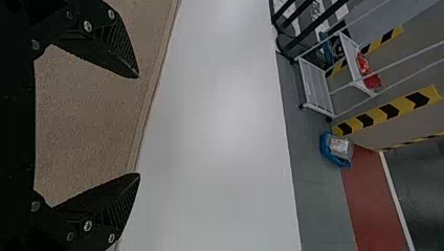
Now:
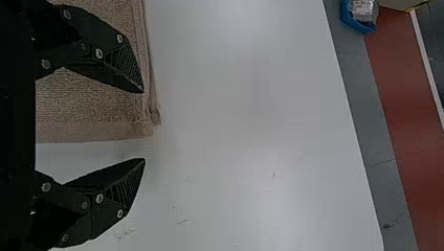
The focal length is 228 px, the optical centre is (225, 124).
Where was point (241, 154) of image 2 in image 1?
out of view
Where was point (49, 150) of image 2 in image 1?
out of view
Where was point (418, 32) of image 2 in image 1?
[387, 172]
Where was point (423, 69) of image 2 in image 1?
[394, 208]
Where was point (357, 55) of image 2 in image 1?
[334, 187]
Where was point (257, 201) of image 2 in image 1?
out of view
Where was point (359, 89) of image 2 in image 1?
[335, 223]
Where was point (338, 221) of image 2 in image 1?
out of view
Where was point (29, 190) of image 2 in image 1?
on the gripper
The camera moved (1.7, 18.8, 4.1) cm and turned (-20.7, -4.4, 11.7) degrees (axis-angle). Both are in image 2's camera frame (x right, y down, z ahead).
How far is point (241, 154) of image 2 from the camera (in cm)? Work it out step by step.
Match in image 1: out of view, so can't triangulate
Estimated depth ≈ 25.0 cm
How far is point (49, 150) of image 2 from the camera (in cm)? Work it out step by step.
Match in image 1: out of view, so can't triangulate
Estimated depth ≈ 18.0 cm
